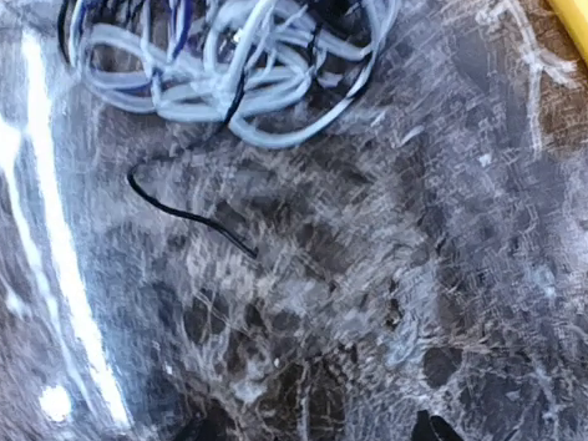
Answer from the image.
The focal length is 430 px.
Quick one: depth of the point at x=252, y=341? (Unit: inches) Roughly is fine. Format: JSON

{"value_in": 5}

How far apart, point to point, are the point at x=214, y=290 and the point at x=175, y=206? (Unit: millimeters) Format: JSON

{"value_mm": 31}

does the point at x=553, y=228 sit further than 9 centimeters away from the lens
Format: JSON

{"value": true}

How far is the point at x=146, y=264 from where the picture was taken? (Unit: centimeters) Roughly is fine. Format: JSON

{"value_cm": 13}

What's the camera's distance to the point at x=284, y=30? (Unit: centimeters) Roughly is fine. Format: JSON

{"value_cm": 15}

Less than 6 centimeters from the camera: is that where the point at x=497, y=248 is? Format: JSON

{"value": false}

